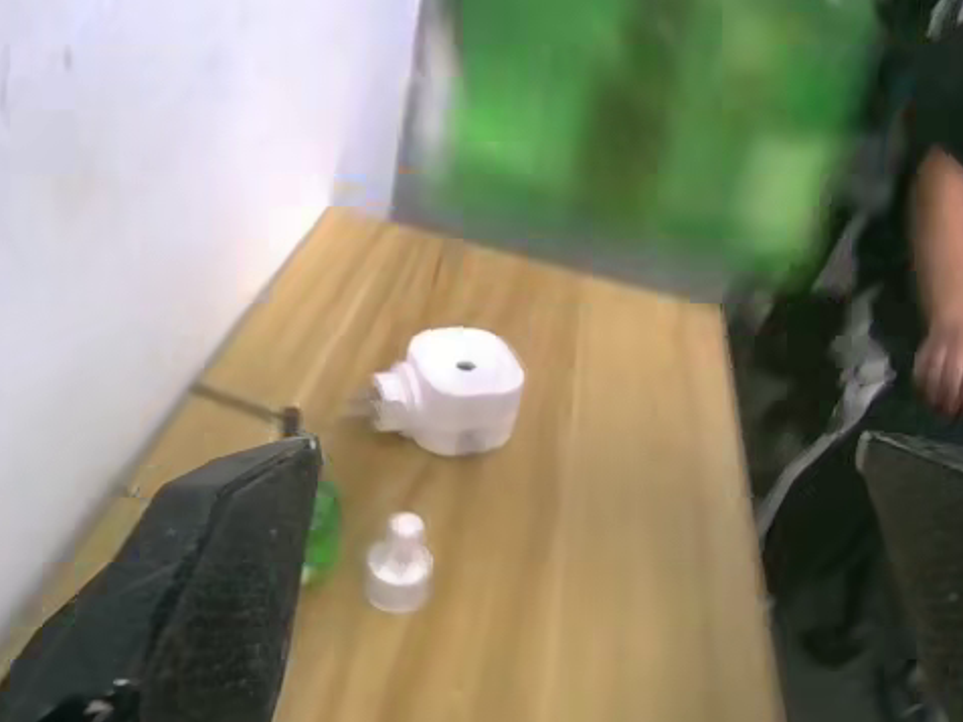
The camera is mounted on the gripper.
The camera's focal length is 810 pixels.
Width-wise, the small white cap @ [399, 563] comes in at 2.6cm.
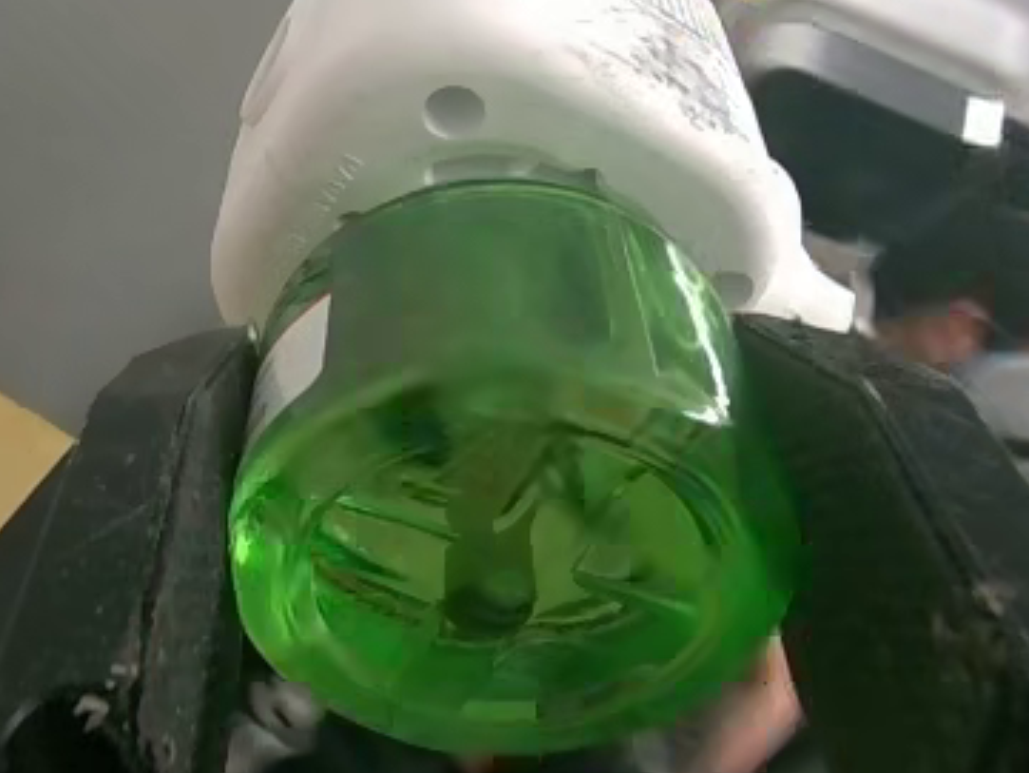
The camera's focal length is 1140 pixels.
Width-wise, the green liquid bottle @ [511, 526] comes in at 3.7cm.
